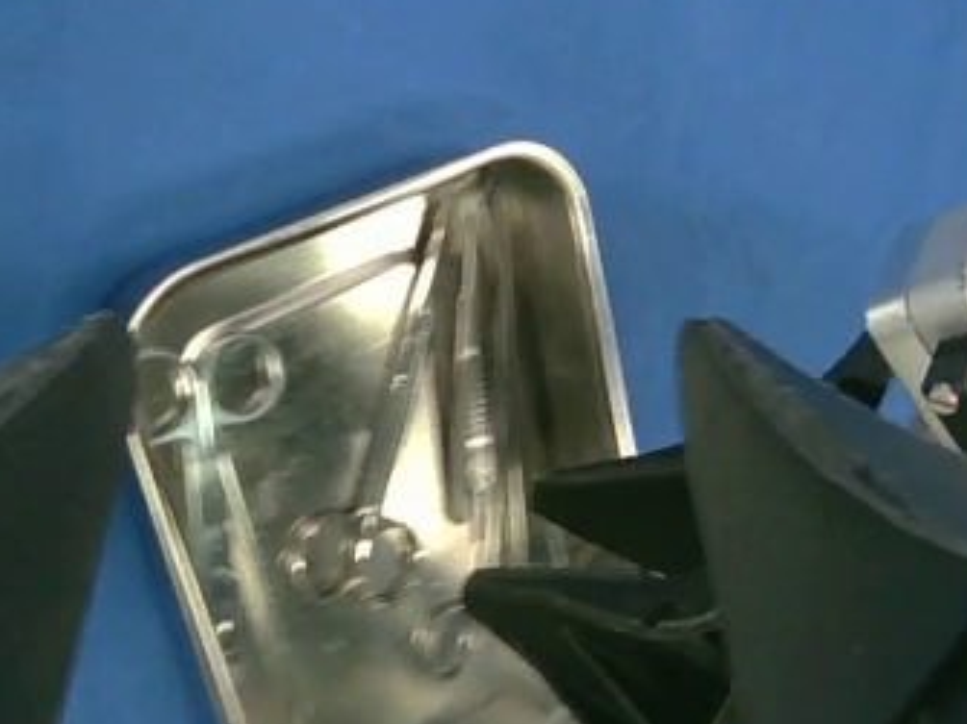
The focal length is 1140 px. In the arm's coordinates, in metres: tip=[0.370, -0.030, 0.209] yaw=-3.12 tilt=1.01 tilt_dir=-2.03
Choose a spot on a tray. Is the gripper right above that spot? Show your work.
Tray: pixel (368, 379)
Going straight down, the gripper lands at: (17, 244)
Offset right in the image ≈ 0.111 m
Offset up in the image ≈ -0.047 m
Image right, in the arm's axes = (cos(yaw), sin(yaw)) = (cos(-3.12), sin(-3.12)) = (-1.000, -0.022)
Image up, in the arm's axes = (-sin(yaw), cos(yaw)) = (0.022, -1.000)
Move = offset right × image right + offset up × image up = 0.111 × (-1.000, -0.022) + (-0.047) × (0.022, -1.000) = (-0.112, 0.045) m
Goal = tip + move = (0.370, -0.030) + (-0.112, 0.045) = (0.258, 0.015) m
Distance to move = √((-0.112)² + 0.045²) = 0.121 m
Lined up (within 0.02 m)? 0.121 ≥ 0.02, so no
